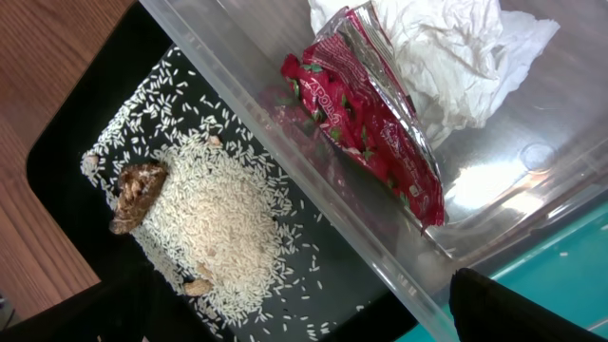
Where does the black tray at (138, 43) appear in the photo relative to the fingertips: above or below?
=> above
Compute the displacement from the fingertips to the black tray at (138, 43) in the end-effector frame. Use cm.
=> 12.3 cm to the left / 5.8 cm up / 17.3 cm forward
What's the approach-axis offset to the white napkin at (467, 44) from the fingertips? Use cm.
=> 10.4 cm
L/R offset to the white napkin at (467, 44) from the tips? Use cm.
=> 8.6 cm to the right
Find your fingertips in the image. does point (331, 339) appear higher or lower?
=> lower
